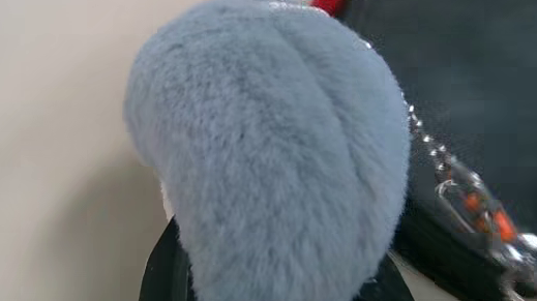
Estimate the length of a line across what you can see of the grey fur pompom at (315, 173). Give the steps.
Real span ≈ 4.0 cm
Edges: (179, 226), (410, 138)
Apparent span = √((410 − 179)² + (226 − 138)²) = 247 px
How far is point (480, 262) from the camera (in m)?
0.098
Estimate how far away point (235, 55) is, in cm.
6.5
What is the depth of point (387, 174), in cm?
6.1
